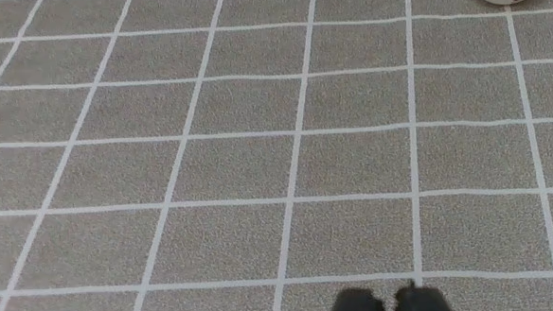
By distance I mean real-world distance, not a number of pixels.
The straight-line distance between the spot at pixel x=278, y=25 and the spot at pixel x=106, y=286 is 162 millimeters.
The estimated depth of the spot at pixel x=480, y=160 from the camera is 326 millimeters.
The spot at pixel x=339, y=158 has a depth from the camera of 334 millimeters.
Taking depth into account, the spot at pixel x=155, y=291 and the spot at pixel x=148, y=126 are 87 millimeters apart.
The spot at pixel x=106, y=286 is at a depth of 299 millimeters.
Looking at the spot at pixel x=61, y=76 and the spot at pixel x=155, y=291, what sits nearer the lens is the spot at pixel x=155, y=291.
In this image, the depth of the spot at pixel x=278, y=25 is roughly 405 millimeters.
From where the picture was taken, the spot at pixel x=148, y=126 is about 359 millimeters away.
